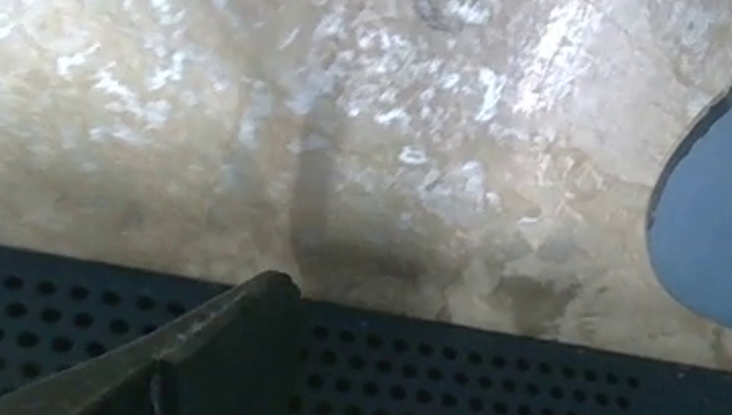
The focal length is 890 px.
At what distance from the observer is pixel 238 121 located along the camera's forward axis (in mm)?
136

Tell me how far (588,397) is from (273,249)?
0.07 m

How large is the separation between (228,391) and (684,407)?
0.10 meters

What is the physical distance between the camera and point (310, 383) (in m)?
0.16

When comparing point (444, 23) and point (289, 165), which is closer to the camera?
point (444, 23)

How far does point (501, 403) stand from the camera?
16.7cm

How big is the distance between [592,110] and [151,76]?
2.45 inches

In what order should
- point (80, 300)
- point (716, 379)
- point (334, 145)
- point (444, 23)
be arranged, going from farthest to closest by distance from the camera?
1. point (716, 379)
2. point (80, 300)
3. point (334, 145)
4. point (444, 23)

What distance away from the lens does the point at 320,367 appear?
0.16 m

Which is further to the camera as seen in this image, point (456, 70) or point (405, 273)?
point (405, 273)

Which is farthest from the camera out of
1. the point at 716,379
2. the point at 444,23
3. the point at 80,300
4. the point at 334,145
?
the point at 716,379

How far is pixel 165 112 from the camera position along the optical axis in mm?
136

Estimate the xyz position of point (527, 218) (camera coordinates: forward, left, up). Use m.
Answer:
(0.149, -0.027, -0.002)

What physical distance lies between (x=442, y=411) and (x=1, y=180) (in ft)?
0.27

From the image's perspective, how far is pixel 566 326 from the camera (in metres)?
0.17

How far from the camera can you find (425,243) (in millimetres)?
156

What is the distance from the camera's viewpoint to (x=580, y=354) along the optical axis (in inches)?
7.01

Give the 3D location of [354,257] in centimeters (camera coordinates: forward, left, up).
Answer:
(16.0, 0.1, -0.9)

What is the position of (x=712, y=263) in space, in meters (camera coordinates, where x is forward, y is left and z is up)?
(0.151, -0.062, -0.010)

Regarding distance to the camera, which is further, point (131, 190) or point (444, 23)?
point (131, 190)

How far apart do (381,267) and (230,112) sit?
0.139 ft

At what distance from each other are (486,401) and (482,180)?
4.8 cm

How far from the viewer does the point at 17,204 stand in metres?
0.15
